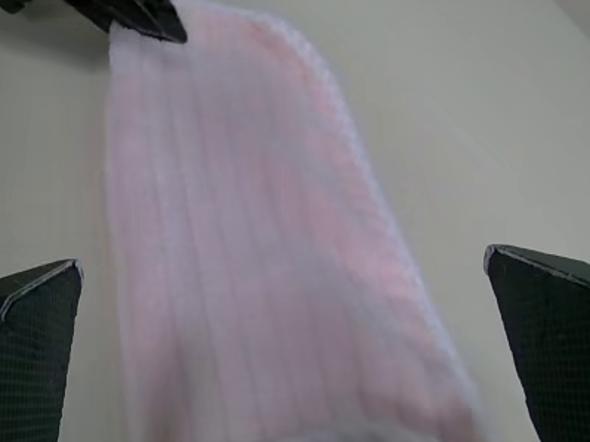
please estimate depth for pixel (127, 71)
Options: 159 millimetres | 248 millimetres | 386 millimetres
248 millimetres
Identify whichever of pixel (323, 300) and pixel (296, 419) lies farther from the camera.
Options: pixel (323, 300) | pixel (296, 419)
pixel (323, 300)
For this image, is pixel (252, 359) less than 300 millimetres away from the camera?
Options: No | Yes
Yes
How far apart are pixel (296, 419) and pixel (252, 359) in real space, point to point (millimetres)?
22 millimetres
What's the depth of pixel (130, 321) in this frame?
Options: 323 millimetres | 171 millimetres | 611 millimetres | 1154 millimetres
171 millimetres
Need to know the nearer one: pixel (275, 192) or pixel (93, 423).
Options: pixel (275, 192) | pixel (93, 423)
pixel (93, 423)
From pixel (93, 423), how far is pixel (323, 300)?
Options: 89 millimetres | 45 millimetres | 175 millimetres
89 millimetres
